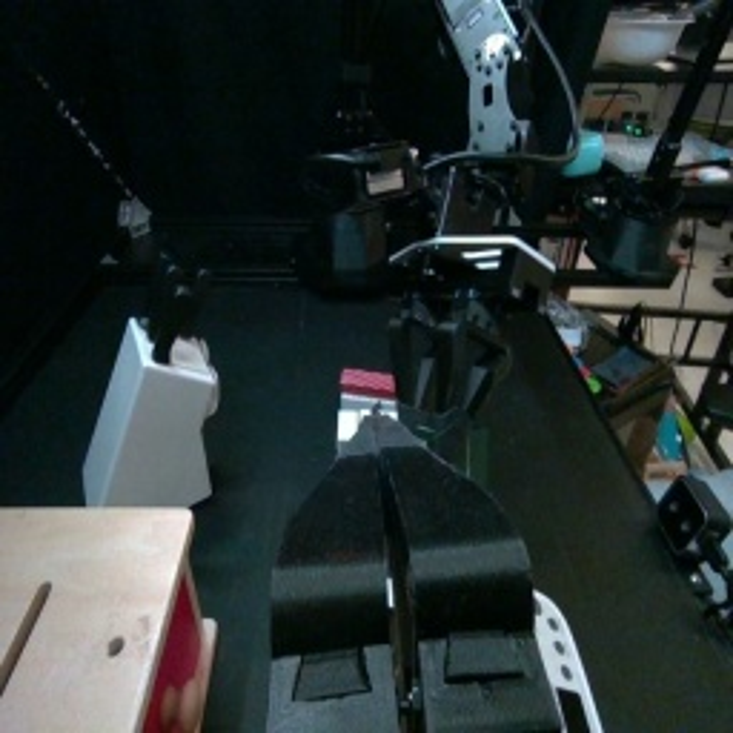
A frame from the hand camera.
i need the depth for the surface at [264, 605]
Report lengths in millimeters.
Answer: Approx. 386 millimeters.
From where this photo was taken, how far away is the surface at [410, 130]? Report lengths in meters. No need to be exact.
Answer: Approx. 0.90 meters.
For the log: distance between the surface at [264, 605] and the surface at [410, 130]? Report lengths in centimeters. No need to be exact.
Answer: Approx. 75 centimeters.
